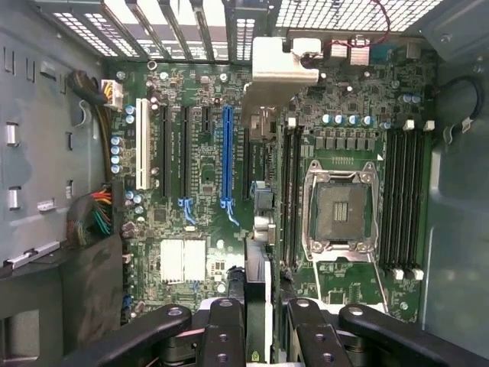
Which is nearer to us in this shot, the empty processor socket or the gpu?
The gpu
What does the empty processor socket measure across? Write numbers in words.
Seven centimetres
